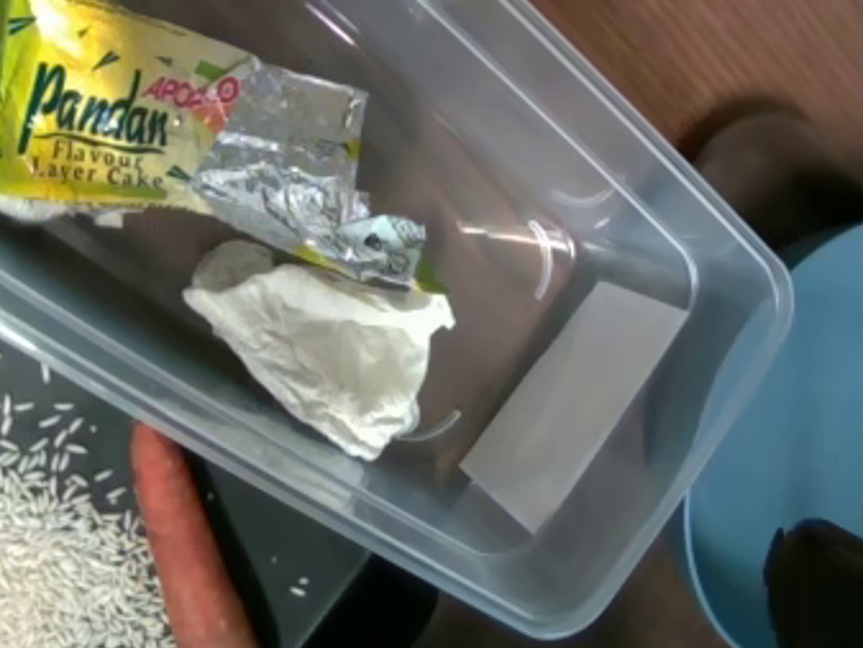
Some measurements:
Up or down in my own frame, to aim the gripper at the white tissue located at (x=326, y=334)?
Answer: down
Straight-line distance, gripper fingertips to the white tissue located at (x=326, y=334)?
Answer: 168 millimeters
